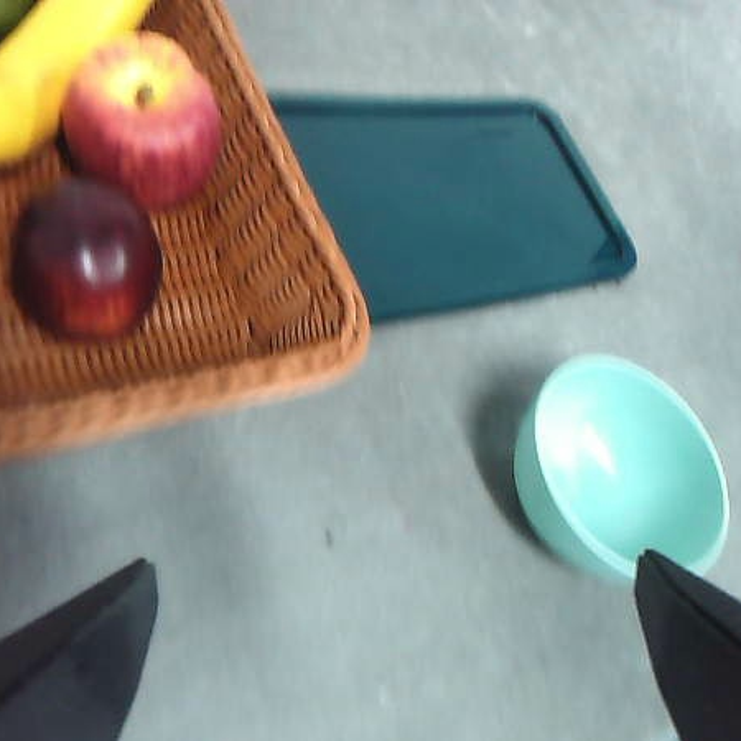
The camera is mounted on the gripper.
1. Is the red apple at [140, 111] lost if only the right half of the frame is kept?
yes
2. Suppose a sheet of paper hides the photo's left half. Would most of the red apple be hidden?
yes
